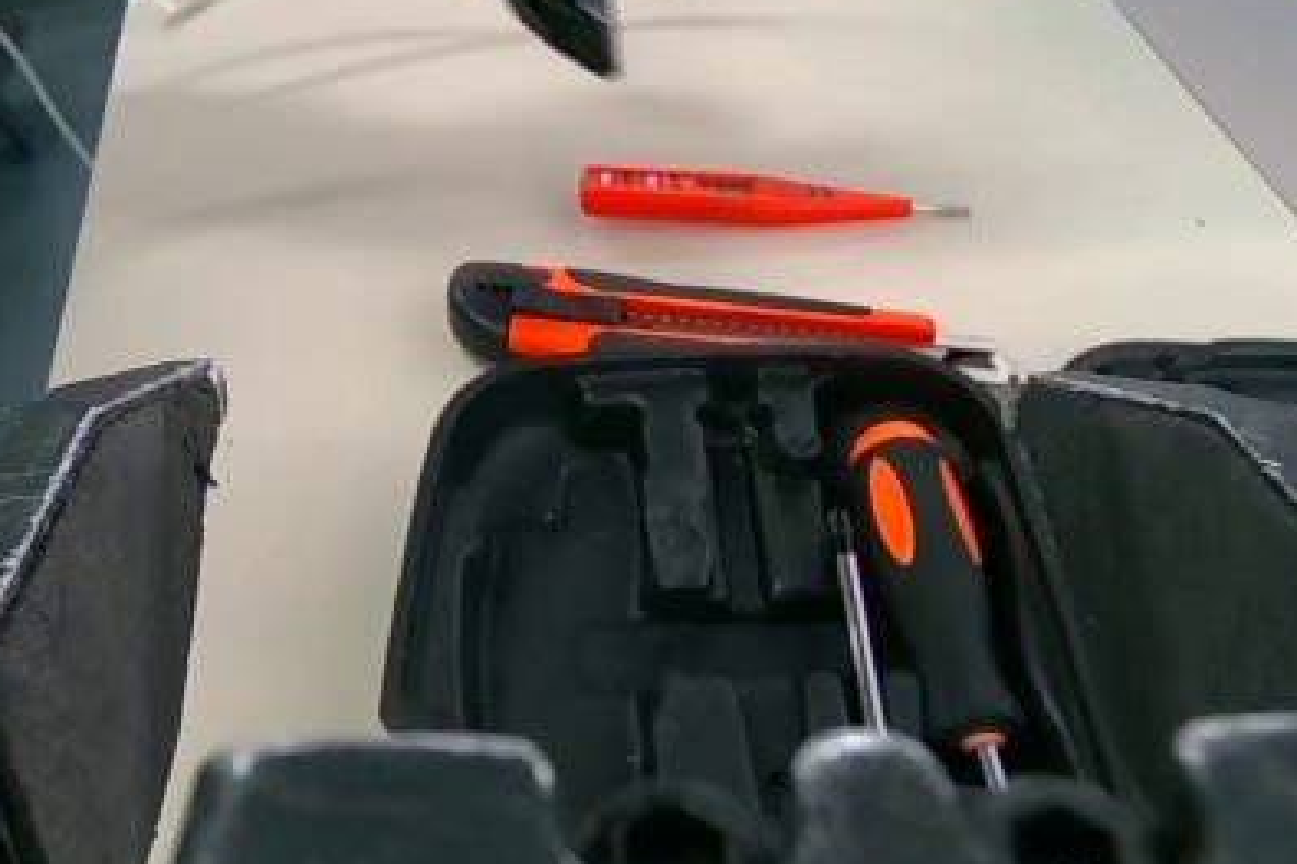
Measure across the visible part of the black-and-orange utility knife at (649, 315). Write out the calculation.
Actual size ≈ 13.5 cm
Edge pixels: (447, 309), (936, 325)
Size in the image = √((936 - 447)² + (325 - 309)²) = 489 px
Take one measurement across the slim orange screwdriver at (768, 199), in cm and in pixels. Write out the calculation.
Actual size ≈ 12.1 cm
Edge pixels: (583, 190), (966, 209)
Size in the image = √((966 - 583)² + (209 - 190)²) = 383 px
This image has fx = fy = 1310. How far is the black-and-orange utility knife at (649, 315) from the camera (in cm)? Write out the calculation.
Distance = focal length × actual size / size in the image = 1310 × 13.5 / 489 = 36.2 cm
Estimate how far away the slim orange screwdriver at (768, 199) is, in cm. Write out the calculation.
Distance = focal length × actual size / size in the image = 1310 × 12.1 / 383 = 41.4 cm
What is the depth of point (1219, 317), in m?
0.375
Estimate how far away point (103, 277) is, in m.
0.398
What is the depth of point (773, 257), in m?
0.396
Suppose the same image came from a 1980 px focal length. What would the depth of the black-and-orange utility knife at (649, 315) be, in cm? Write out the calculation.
Distance = focal length × actual size / size in the image = 1980 × 13.5 / 489 = 54.7 cm
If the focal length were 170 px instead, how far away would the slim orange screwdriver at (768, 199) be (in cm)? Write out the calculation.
Distance = focal length × actual size / size in the image = 170 × 12.1 / 383 = 5.4 cm
